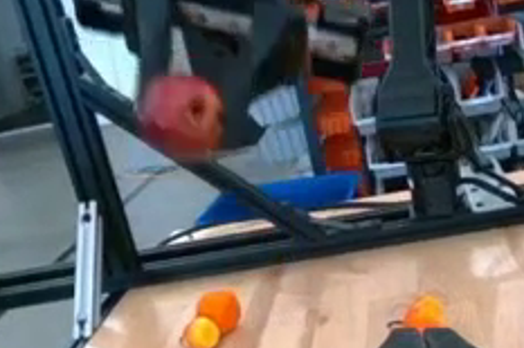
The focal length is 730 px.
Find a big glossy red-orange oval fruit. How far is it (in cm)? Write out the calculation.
Pixel: (181, 108)
Edges: (140, 117), (221, 117)
Span in pixels = 221 - 140 = 81 px
Real span ≈ 4.6 cm
Distance = focal length * real span / span in pixels = 730 * 4.6 / 81 = 41.5 cm
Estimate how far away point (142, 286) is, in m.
0.84
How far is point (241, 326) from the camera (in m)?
0.68
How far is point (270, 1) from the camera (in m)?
0.42
